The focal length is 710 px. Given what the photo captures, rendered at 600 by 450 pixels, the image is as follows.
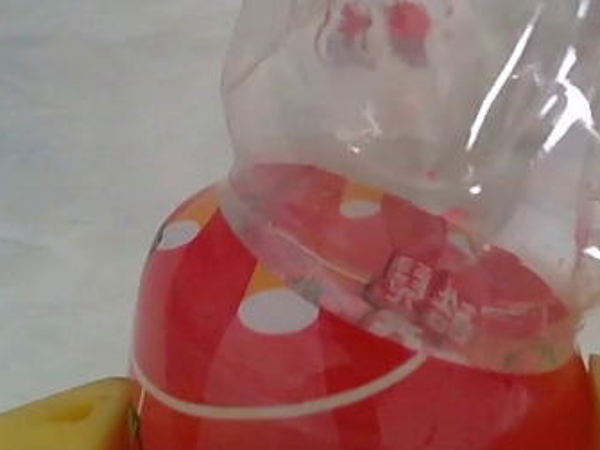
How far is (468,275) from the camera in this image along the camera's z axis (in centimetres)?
8.1

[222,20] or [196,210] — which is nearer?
[196,210]

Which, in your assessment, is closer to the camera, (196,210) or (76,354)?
(196,210)

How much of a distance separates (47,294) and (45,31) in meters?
0.10

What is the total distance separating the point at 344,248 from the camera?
7.8cm

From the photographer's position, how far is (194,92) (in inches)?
11.22

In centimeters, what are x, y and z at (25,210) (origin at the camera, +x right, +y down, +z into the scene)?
(-10.3, -0.6, 27.2)

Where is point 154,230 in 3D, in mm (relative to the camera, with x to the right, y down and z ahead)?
(-56, 2, 282)

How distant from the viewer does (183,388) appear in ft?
0.24

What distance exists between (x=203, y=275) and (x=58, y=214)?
0.698 feet

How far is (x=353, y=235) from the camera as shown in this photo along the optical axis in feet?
0.26

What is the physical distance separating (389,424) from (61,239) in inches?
9.03

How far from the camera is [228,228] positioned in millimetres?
81

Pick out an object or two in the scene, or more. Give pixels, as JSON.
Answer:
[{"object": "clear plastic bottle", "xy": [498, 72]}]

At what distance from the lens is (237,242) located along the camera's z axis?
0.260 feet

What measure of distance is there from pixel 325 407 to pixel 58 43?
24.4cm

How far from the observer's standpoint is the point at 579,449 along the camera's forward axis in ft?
0.26
